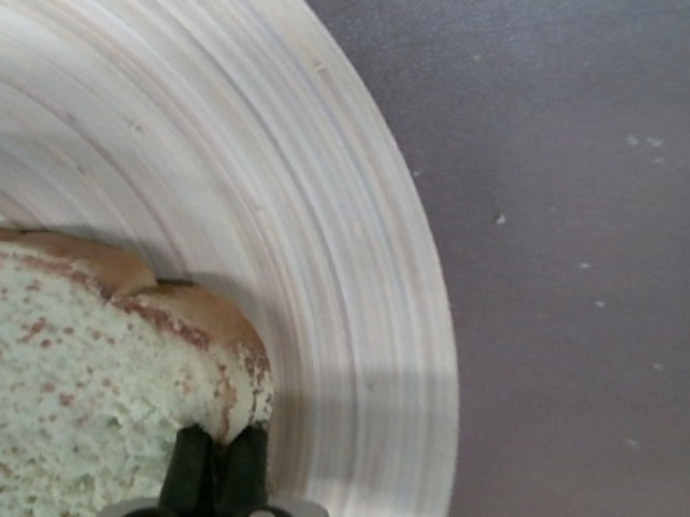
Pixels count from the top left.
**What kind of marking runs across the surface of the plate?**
Curved, concentric streaks

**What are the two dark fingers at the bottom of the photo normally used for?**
Gripping and picking things up

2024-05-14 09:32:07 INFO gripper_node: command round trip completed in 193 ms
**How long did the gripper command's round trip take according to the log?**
The round trip took 193 ms.

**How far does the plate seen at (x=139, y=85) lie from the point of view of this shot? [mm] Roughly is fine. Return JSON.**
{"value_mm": 147}

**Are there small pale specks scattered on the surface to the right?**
Yes, there are several

